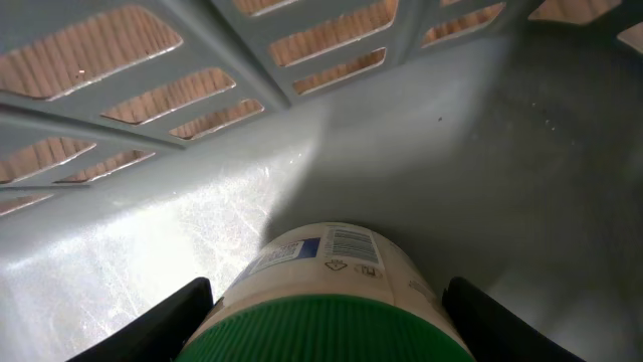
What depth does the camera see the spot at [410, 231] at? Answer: 115 mm
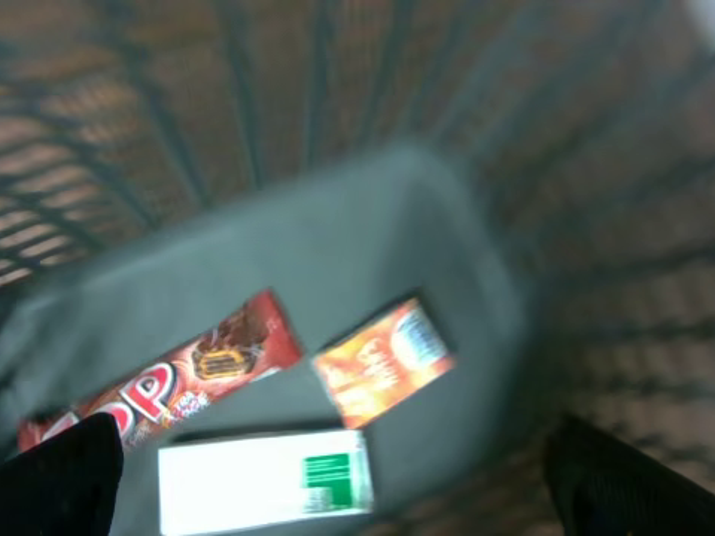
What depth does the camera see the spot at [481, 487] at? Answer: 304 mm
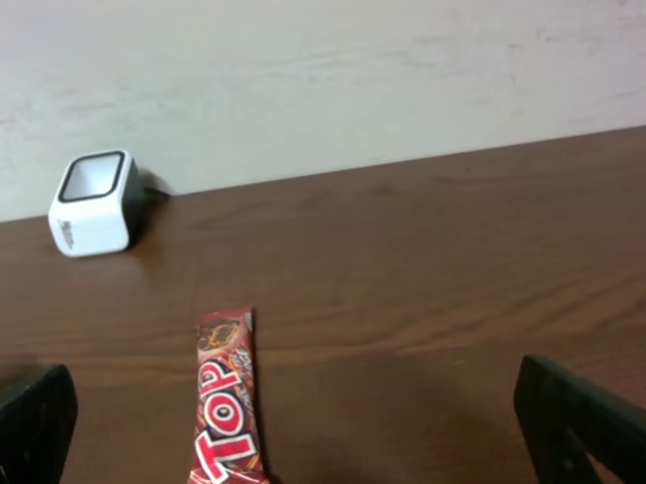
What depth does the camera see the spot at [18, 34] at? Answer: 484 mm
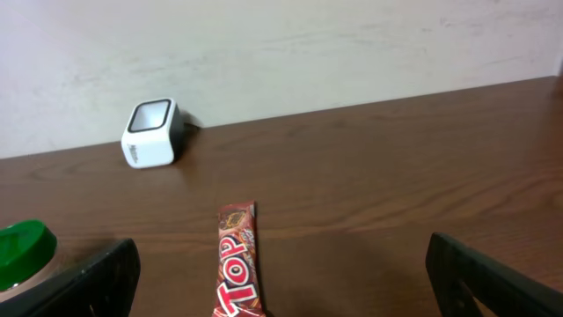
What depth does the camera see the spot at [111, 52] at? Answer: 538 mm
